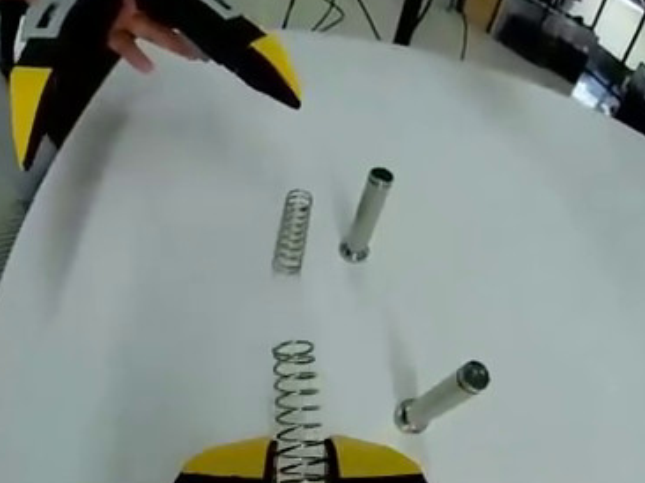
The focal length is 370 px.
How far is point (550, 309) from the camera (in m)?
0.204
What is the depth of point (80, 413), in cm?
14.2
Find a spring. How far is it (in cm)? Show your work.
Pixel: (291, 416)
Edges: (275, 414), (319, 410)
Span in pixels = √((319 - 275)² + (414 - 410)²) = 44 px
Real span ≈ 1.9 cm
Distance from the camera = focal length · real span / span in pixels = 370 · 1.9 / 44 = 16.0 cm
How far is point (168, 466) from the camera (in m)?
0.135
